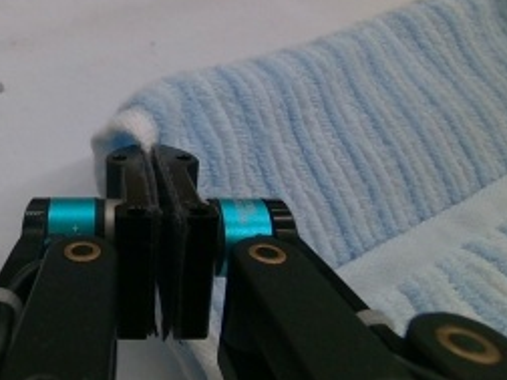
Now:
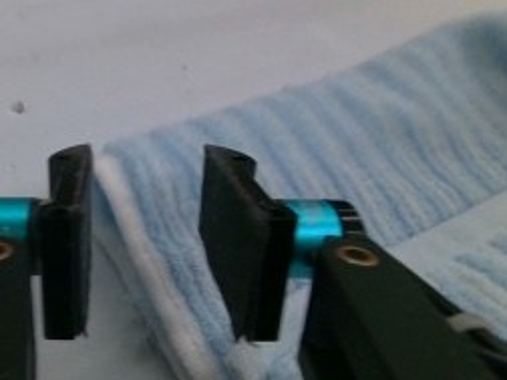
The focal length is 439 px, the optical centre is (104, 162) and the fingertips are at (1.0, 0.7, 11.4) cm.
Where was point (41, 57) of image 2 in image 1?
[18, 42]
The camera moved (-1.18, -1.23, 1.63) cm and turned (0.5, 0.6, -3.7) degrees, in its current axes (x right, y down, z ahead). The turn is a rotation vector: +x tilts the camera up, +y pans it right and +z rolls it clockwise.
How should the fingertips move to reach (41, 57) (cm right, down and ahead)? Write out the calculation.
Same point in image 1: (18, 42)
Lens distortion: small
Without the rotation = (18, 42) rotated by (-0.5, -0.6, 3.7) degrees = (21, 40)
Disparity in x = 21 − 41 = -20 px
Pixels from centre = 21 − 104 = -83 px
Depth = (focal length × move right − pixels from centre × move ahead) ÷ disparity = (439 × (-1.18) − (-83) × 1.63) ÷ (-20) = (-518.02 − (-135.29)) ÷ (-20) = -382.73 ÷ (-20) = 19.1 cm
Right of the camera = (x − centre x) × depth ÷ focal length = (41 − 104) × 19.1 ÷ 439 = -2.7 cm
Down from the camera = (y − centre y) × depth ÷ focal length = (57 − 162) × 19.1 ÷ 439 = -4.6 cm
Offset = (right, down, depth) − fingertips = (-2.7, -4.6, 19.1) − (1.0, 0.7, 11.4) = (-3.7, -5.3, 7.7) cm
Between the fingers? no
